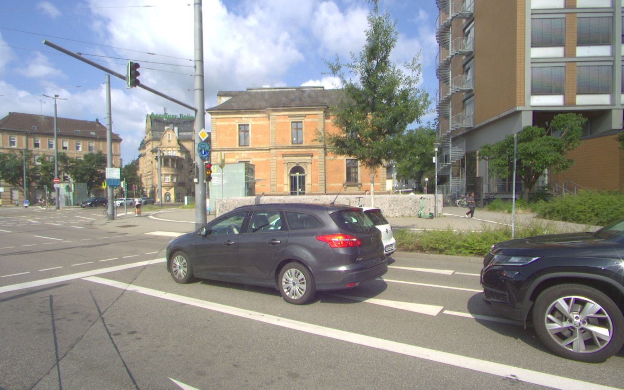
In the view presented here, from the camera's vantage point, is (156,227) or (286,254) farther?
(156,227)

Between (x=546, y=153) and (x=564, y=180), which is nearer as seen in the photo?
(x=546, y=153)

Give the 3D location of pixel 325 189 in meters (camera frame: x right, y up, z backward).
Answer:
(1.53, 0.64, -39.57)

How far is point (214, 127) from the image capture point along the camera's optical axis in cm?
4014

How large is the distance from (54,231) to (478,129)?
35.1 meters

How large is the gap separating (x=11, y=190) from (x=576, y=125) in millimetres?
95807

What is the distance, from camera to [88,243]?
42.3 ft

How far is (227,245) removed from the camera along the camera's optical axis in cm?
583

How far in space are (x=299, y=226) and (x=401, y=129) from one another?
6.10m

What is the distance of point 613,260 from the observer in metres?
3.25

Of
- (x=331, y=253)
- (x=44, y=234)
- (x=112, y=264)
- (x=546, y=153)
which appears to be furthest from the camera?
(x=546, y=153)

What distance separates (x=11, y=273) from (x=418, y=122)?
1148cm

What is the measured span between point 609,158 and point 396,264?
24.0 m

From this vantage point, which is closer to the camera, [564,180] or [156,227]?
[156,227]

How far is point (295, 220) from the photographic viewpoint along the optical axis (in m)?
6.89

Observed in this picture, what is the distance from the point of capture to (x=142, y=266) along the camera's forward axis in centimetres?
821

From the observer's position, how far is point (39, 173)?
254 feet

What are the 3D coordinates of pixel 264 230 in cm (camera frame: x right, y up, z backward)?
(-85, -60, -618)

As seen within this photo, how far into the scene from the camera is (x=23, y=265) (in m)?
8.39

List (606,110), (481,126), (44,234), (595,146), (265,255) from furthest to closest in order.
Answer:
1. (481,126)
2. (606,110)
3. (595,146)
4. (44,234)
5. (265,255)

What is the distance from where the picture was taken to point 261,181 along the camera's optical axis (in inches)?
1576

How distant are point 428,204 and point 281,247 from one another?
56.5 ft

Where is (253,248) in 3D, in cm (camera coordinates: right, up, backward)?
(-95, -83, -559)
